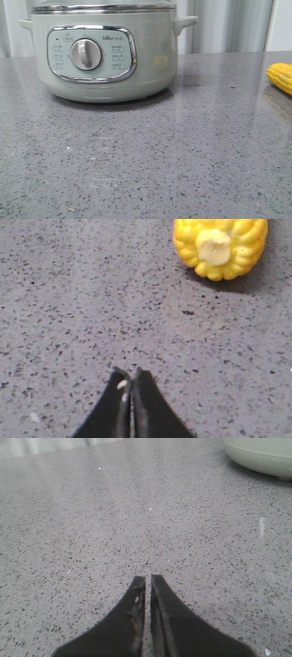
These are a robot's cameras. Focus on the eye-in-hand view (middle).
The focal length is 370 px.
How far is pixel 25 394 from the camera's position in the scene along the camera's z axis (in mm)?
151

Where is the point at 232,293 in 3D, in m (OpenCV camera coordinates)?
(0.049, -0.020, 0.213)

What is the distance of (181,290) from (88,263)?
58 mm

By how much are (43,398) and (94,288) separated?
7.3cm

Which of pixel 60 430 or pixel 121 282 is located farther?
pixel 121 282

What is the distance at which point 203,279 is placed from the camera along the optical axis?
0.220 metres

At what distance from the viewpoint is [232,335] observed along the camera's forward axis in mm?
189

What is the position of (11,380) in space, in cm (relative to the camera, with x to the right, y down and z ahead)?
(-5.5, 2.1, 15.5)

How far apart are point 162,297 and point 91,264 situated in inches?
1.93

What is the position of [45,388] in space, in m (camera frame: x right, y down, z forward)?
(-0.041, 0.024, 0.154)

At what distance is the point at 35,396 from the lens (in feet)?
0.497

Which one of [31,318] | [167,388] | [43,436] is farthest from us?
[31,318]

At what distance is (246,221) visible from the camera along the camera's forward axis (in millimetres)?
190

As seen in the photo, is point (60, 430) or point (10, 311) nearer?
point (60, 430)

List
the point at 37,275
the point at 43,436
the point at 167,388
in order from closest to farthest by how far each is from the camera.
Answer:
the point at 43,436
the point at 167,388
the point at 37,275

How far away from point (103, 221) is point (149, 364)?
130 mm

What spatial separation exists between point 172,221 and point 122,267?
0.232 ft

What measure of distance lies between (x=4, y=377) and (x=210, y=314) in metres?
0.105

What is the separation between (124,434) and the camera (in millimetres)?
83

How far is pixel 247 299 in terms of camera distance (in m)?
0.211

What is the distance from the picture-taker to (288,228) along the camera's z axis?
0.277 meters

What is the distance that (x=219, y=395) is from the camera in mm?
162

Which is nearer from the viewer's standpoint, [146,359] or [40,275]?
[146,359]
